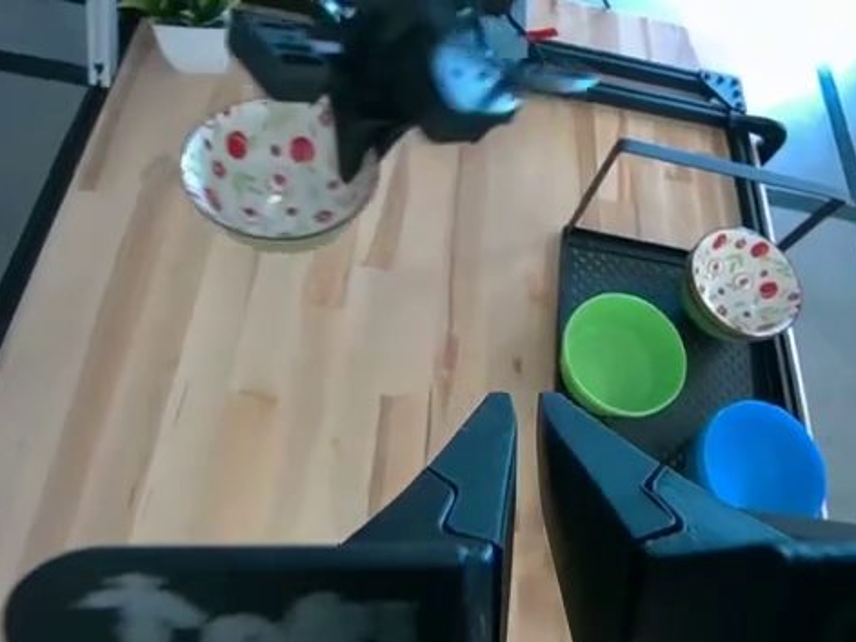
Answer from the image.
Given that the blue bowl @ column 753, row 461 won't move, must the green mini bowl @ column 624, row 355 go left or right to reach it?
right

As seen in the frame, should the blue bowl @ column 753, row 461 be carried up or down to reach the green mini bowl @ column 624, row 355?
up

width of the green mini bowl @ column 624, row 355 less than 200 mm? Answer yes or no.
yes

